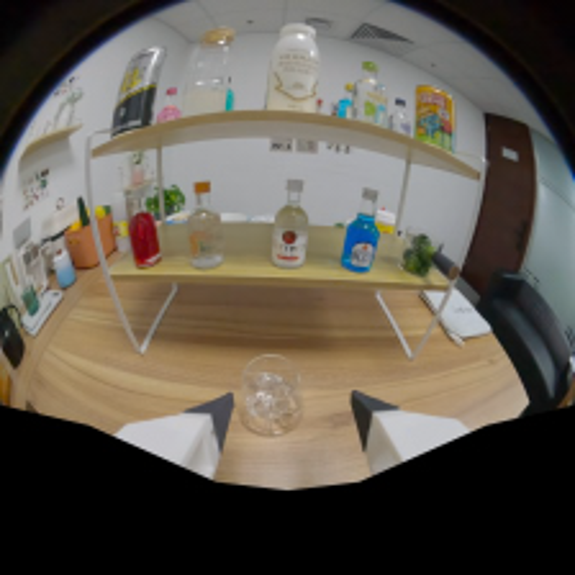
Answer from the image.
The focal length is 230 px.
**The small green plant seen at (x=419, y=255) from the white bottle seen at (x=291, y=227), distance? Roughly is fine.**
It comes to 17cm.

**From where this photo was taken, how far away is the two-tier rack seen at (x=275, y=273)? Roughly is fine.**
Close to 25cm.

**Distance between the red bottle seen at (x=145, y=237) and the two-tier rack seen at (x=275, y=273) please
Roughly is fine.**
~16cm

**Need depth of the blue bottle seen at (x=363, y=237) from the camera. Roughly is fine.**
Maybe 24cm.

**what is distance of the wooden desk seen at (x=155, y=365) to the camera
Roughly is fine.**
Roughly 30cm.

